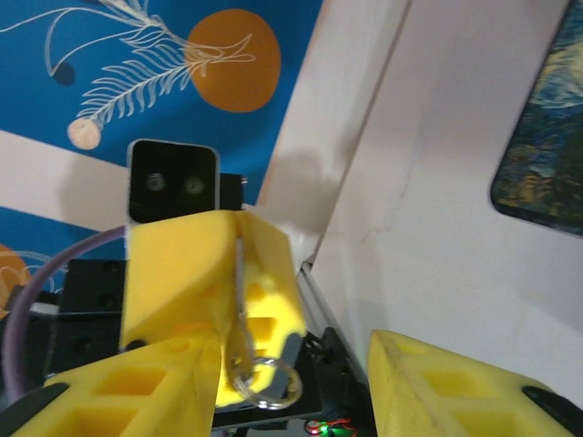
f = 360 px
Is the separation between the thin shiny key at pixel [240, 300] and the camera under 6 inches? Yes.
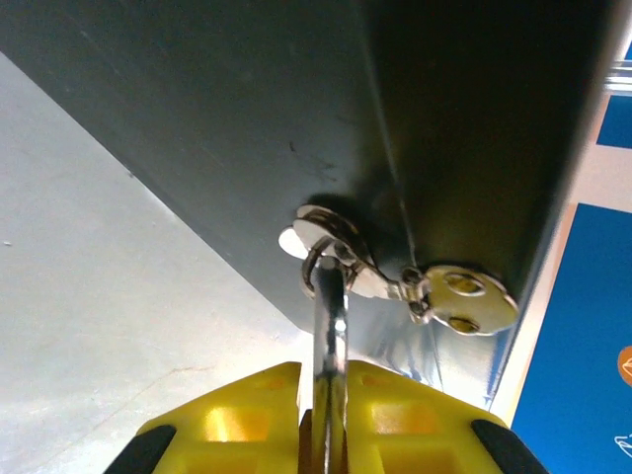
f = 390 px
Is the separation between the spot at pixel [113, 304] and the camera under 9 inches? Yes.
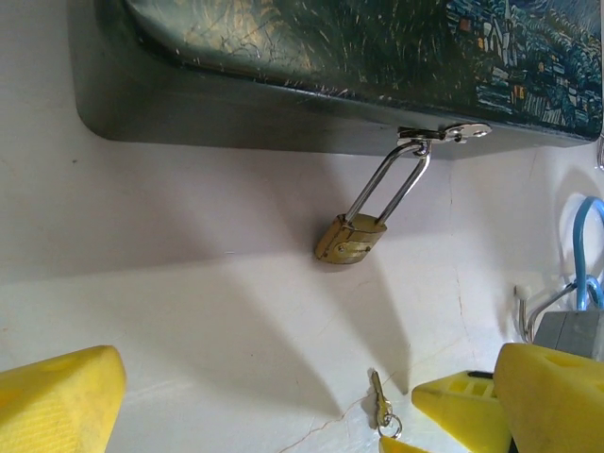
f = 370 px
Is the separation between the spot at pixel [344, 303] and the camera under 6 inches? No.
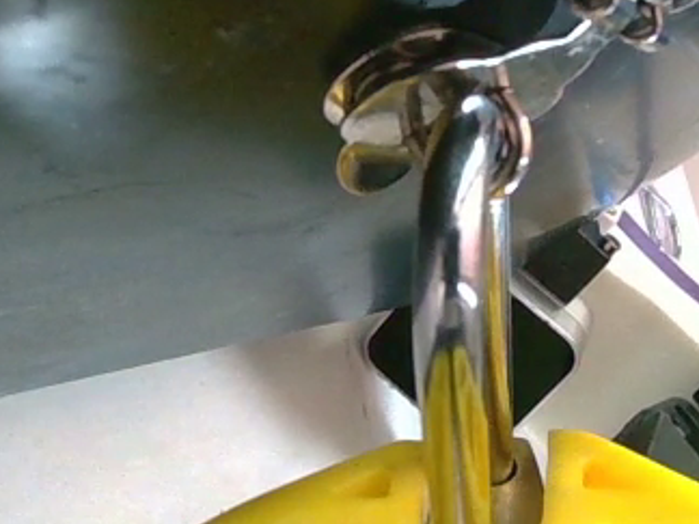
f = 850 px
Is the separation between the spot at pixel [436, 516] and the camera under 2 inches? No.
